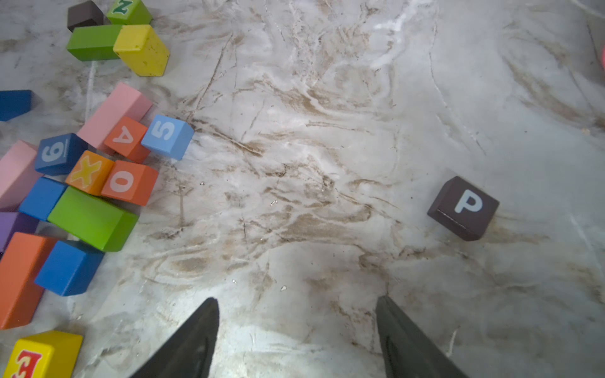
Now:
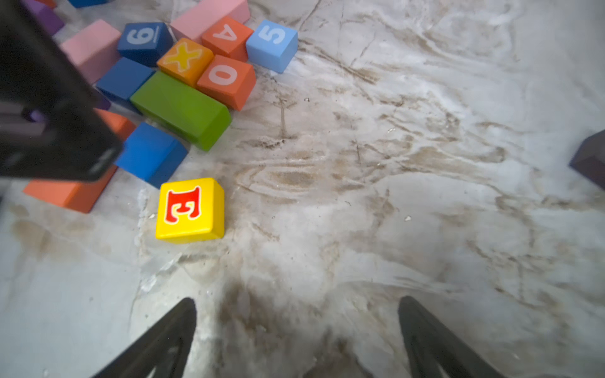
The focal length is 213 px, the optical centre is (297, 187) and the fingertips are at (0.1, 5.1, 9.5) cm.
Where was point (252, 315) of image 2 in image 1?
out of view
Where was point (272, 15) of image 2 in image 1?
[172, 97]
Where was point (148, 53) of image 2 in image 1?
[62, 165]
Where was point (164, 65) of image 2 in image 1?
[71, 183]
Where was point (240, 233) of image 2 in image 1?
[148, 323]
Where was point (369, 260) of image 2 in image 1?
[250, 332]
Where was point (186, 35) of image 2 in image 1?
[90, 144]
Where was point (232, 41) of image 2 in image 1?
[129, 144]
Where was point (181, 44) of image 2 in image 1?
[84, 158]
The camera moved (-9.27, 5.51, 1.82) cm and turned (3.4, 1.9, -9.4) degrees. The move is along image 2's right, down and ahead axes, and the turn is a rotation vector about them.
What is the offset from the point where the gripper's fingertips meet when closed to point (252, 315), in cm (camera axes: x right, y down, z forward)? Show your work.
Same point in image 1: out of view, so can't triangulate
Estimated depth ≈ 11.0 cm
Right of the camera ≈ -2.4 cm
Down from the camera ≈ 6.2 cm
Offset = (right, down, depth) − fingertips = (-2.4, 6.2, 11.0) − (0.1, 5.1, 9.5) = (-2.5, 1.1, 1.5) cm
Is that point where the fingertips would close? maybe
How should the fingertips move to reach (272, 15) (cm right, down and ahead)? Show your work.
Same point in image 1: (172, 97)
Lens distortion: small
Corrected for the turn = (172, 97) rotated by (-3.4, -1.9, 9.4) degrees = (181, 91)
Disparity in x = 181 − 272 = -91 px
Pixels from centre = 181 − 297 = -116 px
Depth = (focal length × move right − pixels from centre × move ahead) ÷ disparity = (213 × (-9.27) − (-116) × 1.82) ÷ (-91) = (-1974.51 − (-211.12)) ÷ (-91) = -1763.39 ÷ (-91) = 19.4 cm
Right of the camera ≈ -2.3 cm
Down from the camera ≈ -14.7 cm
Offset = (right, down, depth) − fingertips = (-2.3, -14.7, 19.4) − (0.1, 5.1, 9.5) = (-2.4, -19.8, 9.9) cm
Is that point where the fingertips would close? no
